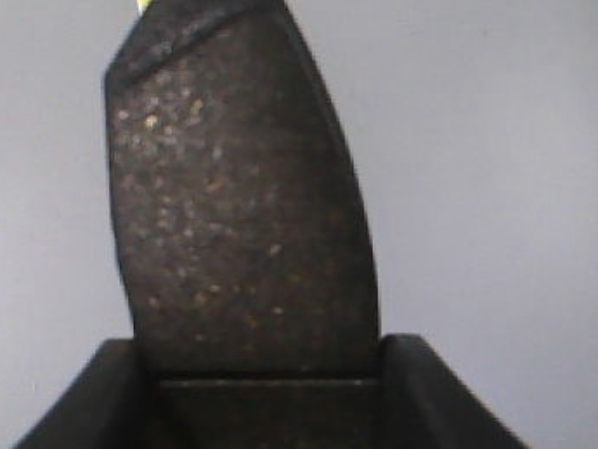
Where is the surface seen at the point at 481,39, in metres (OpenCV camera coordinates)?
(0.286, -0.293, 1.354)

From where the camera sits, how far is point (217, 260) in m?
0.116

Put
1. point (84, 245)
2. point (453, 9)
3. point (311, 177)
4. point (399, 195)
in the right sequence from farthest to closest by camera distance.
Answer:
1. point (453, 9)
2. point (399, 195)
3. point (84, 245)
4. point (311, 177)

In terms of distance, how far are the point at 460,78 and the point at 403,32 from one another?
115 millimetres

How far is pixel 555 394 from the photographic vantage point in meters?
1.171

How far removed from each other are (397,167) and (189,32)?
45.44 inches

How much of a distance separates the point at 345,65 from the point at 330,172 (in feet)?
3.946

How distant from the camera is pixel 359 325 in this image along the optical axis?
0.388 ft

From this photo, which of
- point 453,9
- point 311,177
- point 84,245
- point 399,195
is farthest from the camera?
point 453,9

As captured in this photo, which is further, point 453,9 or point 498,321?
point 453,9

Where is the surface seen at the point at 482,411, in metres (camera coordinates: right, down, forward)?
(0.020, 0.021, 0.098)

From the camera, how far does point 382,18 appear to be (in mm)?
1338

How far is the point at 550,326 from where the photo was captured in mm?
1204

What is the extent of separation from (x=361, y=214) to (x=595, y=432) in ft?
3.757

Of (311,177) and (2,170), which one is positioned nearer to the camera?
(311,177)

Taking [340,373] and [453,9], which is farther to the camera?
[453,9]

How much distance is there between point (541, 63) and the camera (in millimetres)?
1356

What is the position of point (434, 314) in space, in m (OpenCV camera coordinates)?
(0.183, 0.121, 1.181)

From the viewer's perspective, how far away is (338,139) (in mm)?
111

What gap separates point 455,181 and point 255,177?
3.842 ft

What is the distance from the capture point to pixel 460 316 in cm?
118.7

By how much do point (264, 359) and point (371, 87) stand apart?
1.198 meters

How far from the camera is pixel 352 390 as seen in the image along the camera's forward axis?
120 millimetres
